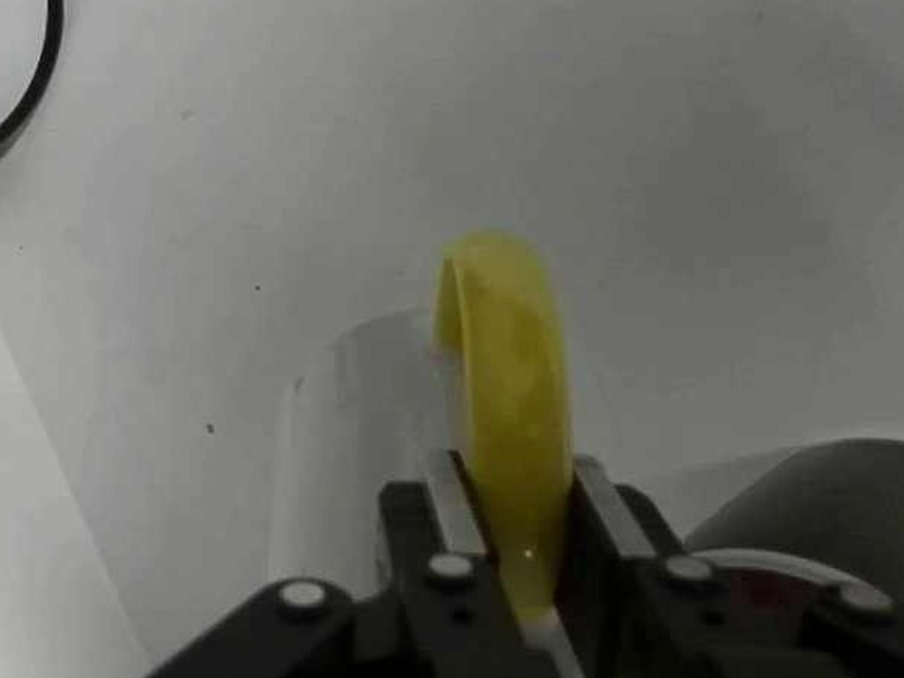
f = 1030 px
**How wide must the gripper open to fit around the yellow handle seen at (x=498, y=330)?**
0.6 inches.

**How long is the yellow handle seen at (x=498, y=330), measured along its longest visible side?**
2.4 inches.

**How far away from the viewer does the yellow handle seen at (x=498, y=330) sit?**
6.4 inches.

